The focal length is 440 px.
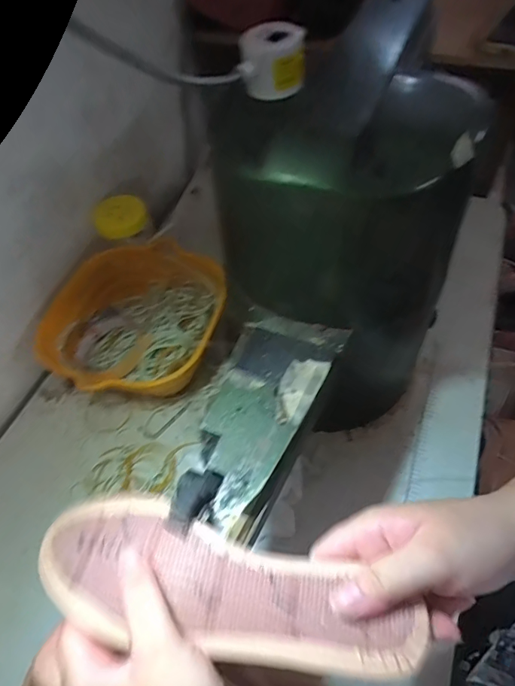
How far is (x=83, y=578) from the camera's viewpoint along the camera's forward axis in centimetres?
26.9

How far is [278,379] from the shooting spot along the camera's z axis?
0.34m

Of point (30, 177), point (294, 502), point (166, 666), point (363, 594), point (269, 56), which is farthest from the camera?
point (30, 177)

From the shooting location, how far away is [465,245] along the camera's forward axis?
0.59 m

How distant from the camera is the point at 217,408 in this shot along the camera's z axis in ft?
1.09

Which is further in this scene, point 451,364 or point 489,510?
point 451,364

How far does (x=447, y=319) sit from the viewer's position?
540 mm

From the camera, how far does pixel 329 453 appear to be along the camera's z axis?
1.598 feet

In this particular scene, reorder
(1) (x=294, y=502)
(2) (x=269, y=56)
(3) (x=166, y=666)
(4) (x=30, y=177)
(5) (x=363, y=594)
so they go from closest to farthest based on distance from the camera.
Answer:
(3) (x=166, y=666)
(5) (x=363, y=594)
(2) (x=269, y=56)
(1) (x=294, y=502)
(4) (x=30, y=177)

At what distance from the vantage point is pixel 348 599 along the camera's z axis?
0.24 m

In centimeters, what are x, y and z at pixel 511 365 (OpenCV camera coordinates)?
(59.2, 5.4, 103.4)

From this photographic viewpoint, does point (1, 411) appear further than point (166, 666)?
Yes

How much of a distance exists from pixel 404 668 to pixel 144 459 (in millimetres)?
339

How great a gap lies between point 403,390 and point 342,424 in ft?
0.33

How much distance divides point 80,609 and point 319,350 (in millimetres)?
233

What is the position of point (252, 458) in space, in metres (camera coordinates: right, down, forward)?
(-0.003, 0.080, 0.308)

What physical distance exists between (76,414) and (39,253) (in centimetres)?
19.6

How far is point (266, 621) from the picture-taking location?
248mm

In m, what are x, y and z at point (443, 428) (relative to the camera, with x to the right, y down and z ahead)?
(0.212, 0.098, 0.507)

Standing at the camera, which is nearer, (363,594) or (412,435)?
(363,594)

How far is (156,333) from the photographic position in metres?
0.52

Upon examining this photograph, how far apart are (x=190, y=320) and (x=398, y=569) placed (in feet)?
1.19
